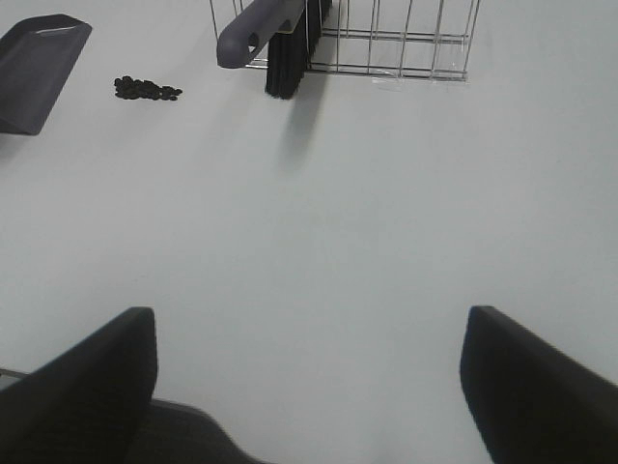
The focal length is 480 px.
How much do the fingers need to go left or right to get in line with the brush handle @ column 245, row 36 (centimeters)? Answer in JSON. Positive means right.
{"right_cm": -4.4}

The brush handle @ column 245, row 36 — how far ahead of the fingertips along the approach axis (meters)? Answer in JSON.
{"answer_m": 0.309}

